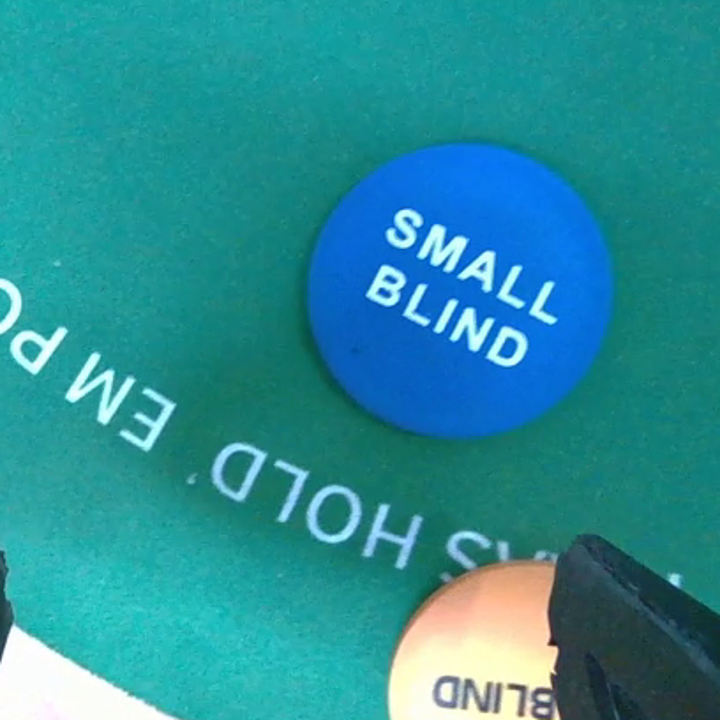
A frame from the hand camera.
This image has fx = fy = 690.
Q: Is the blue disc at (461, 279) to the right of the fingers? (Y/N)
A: Y
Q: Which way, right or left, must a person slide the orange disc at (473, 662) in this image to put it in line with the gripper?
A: left
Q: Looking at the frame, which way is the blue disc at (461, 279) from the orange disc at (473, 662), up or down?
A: up
